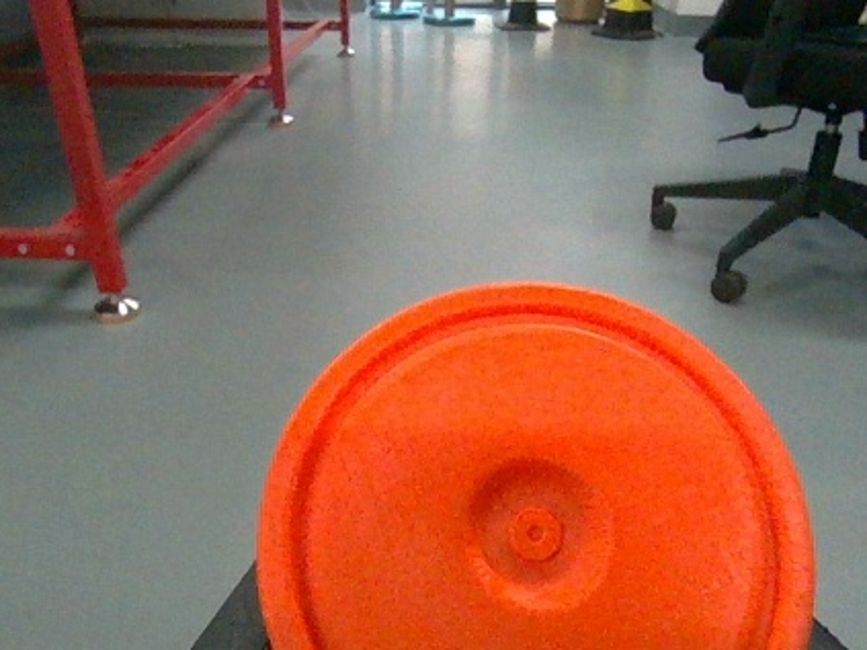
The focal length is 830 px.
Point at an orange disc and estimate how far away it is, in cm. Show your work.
Pixel: (538, 538)
Edges: (259, 563), (812, 563)
Size in the image = 812 − 259 = 553 px
Actual size ≈ 4.4 cm
Distance from the camera = focal length × actual size / size in the image = 830 × 4.4 / 553 = 6.6 cm
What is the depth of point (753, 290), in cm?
158.9
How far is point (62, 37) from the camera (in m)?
1.18
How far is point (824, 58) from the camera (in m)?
1.33
